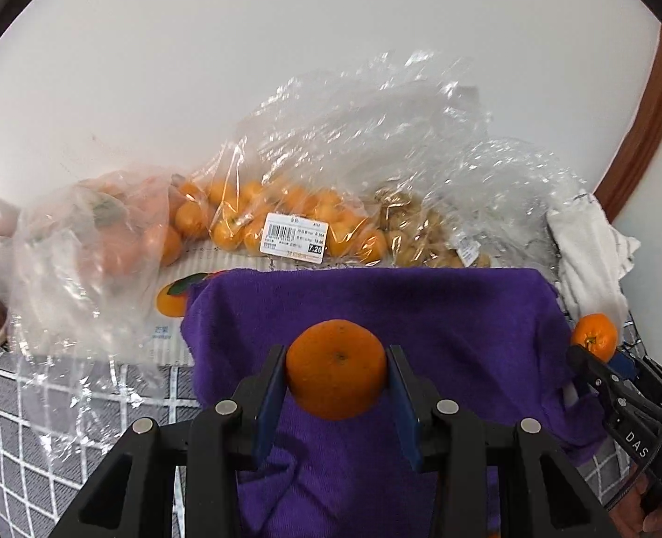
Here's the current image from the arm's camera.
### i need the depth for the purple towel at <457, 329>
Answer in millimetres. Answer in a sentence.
The range from the camera to the purple towel at <457, 329> is 238mm.

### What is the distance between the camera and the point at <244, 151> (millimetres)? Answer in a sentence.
The point at <244, 151> lies at roughly 240mm from the camera.

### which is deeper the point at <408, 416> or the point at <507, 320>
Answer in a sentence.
For the point at <408, 416> versus the point at <507, 320>, the deeper object is the point at <507, 320>.

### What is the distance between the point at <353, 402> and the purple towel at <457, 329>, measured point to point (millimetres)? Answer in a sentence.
The distance separating the point at <353, 402> and the purple towel at <457, 329> is roughly 175mm.

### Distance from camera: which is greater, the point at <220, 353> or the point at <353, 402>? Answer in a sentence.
Of the point at <220, 353> and the point at <353, 402>, the more distant from the viewpoint is the point at <220, 353>.

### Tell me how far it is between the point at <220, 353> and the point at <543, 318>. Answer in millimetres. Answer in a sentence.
Going straight from the point at <220, 353> to the point at <543, 318> covers 305mm.

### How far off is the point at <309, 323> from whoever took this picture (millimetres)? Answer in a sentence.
The depth of the point at <309, 323> is 218mm.

